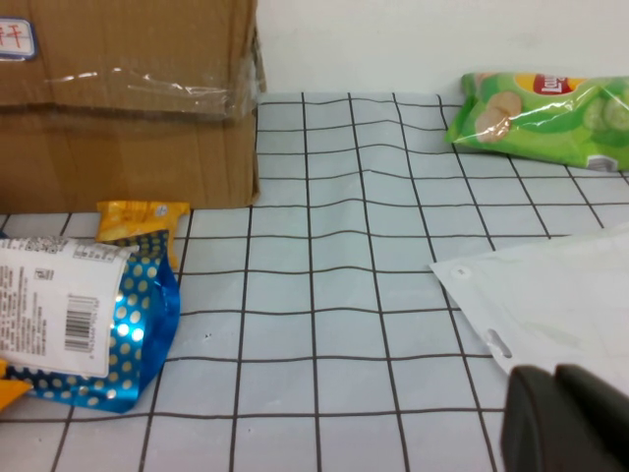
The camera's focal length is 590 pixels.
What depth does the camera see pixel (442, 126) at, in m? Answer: I'd estimate 0.614 m.
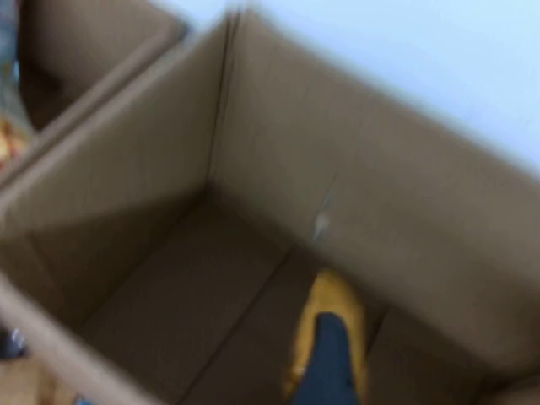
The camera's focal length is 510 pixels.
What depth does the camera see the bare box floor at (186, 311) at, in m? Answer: I'd estimate 0.372 m.
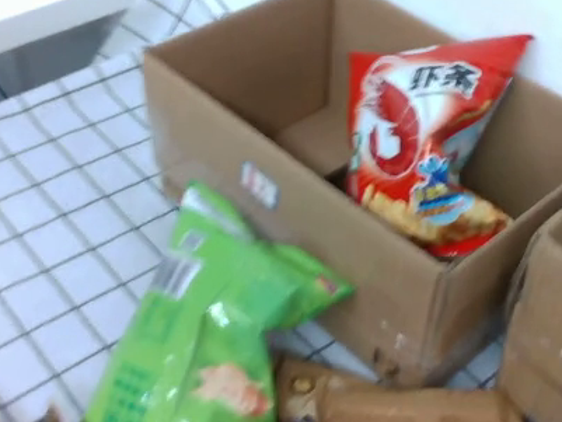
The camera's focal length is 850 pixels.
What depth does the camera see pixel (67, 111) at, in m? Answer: I'd estimate 0.810 m.
